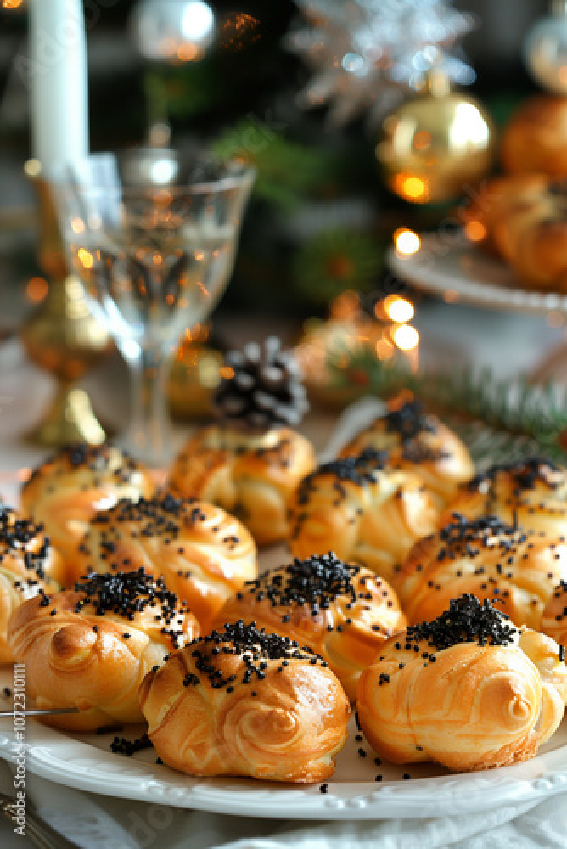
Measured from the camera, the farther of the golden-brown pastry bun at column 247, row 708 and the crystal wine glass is the crystal wine glass.
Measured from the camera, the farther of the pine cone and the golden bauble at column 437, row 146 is the golden bauble.
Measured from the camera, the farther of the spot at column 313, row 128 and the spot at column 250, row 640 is the spot at column 313, row 128.
